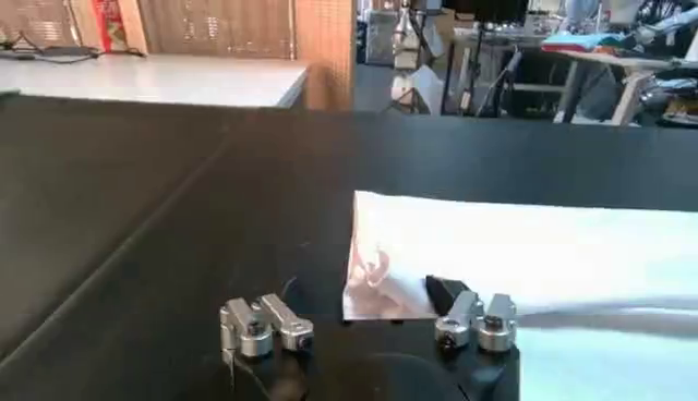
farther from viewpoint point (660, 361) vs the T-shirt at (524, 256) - the T-shirt at (524, 256)
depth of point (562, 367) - 18 cm
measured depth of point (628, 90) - 158 cm
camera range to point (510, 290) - 23 cm
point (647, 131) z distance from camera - 54 cm
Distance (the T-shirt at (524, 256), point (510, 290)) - 5 cm
